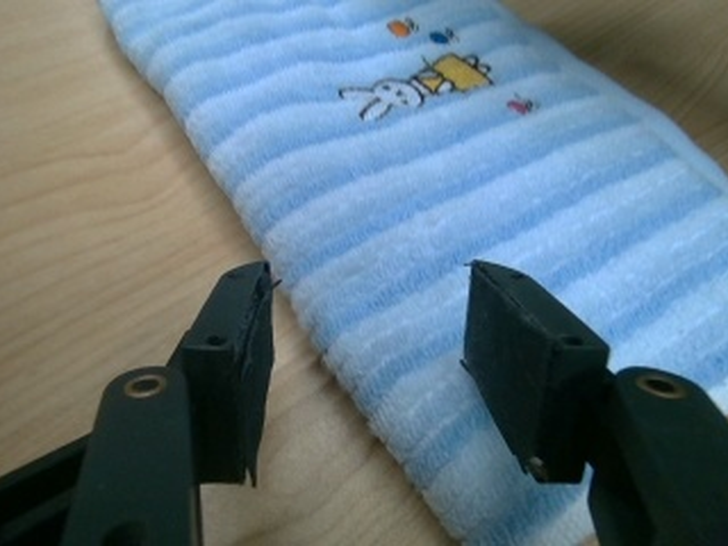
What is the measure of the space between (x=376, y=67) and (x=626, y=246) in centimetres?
10.3

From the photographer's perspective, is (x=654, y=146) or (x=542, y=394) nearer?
(x=542, y=394)

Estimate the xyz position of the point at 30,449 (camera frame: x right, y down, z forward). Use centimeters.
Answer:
(-7.8, 4.1, 10.8)

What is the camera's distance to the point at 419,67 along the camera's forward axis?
0.184m

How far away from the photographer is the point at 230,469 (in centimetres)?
7.2

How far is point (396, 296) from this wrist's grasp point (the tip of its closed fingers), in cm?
1.8

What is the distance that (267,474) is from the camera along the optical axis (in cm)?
11.3

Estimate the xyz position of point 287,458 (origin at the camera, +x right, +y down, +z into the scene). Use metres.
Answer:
(-0.018, 0.044, 0.115)

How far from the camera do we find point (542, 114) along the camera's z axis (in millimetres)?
176

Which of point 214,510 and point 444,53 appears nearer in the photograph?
point 214,510

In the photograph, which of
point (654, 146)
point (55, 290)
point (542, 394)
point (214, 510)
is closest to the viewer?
point (542, 394)

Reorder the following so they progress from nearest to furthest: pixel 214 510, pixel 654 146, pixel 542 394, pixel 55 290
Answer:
pixel 542 394
pixel 214 510
pixel 55 290
pixel 654 146

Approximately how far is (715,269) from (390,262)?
96mm

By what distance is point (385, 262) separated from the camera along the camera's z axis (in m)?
0.134

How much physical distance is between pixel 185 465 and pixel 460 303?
92 mm

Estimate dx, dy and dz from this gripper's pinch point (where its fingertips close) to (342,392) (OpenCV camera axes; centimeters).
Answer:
(-0.5, 2.3, 1.2)

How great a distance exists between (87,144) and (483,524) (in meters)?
0.166

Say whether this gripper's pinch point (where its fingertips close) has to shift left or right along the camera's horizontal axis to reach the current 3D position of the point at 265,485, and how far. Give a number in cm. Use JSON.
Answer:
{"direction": "left", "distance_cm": 2.2}

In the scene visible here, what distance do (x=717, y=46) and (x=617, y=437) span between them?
25.5 centimetres

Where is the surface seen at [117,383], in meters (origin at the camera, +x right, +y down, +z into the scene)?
(-0.034, 0.015, 0.065)

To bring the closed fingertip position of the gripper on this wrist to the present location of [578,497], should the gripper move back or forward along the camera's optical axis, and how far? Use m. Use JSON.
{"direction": "back", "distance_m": 0.020}

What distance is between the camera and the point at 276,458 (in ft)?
0.376

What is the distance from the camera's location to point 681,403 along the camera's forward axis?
0.065m

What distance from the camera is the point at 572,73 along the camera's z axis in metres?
0.193

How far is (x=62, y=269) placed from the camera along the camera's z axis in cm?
13.5

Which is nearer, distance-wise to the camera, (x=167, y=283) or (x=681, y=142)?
(x=167, y=283)

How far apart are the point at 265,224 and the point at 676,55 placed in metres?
0.212
